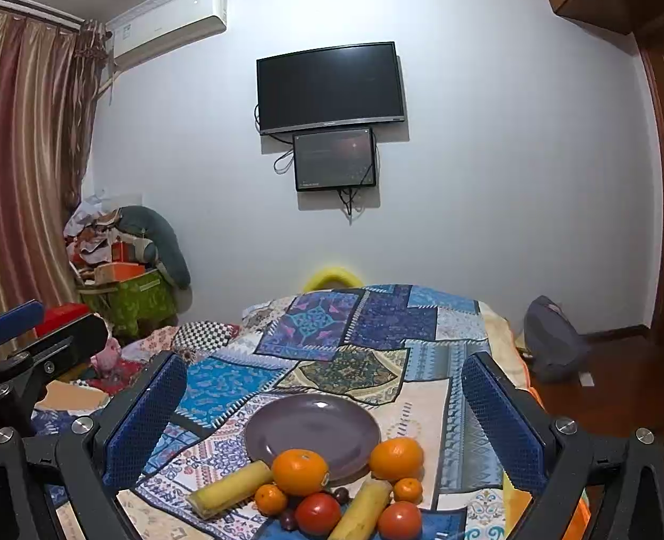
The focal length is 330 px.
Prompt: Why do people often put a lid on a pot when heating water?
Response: A lid traps heat, so the water boils sooner.

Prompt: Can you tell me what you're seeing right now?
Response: I see a bedroom with a patchwork-covered surface holding a round plate and assorted fruit and vegetables, with a screen mounted on the pale wall behind it and gripper fingers at the sides.

Prompt: Which has more distance from the camera: the spot at pixel (411, 384) or the spot at pixel (339, 121)? Tell me briefly.
Response: I'd go with the spot at pixel (339, 121).

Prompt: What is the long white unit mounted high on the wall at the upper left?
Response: An air conditioner

Prompt: Looking at this photo, is the empty purple plate at (313, 431) farther from the camera than the dark bag at (552, 338)? Return a boolean.
Response: False

Prompt: What's the depth of the spot at pixel (222, 386) in this frame? In feet, please. Tell me briefly.
Response: Estimated at 2.0ft.

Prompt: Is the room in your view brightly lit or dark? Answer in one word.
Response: Bright

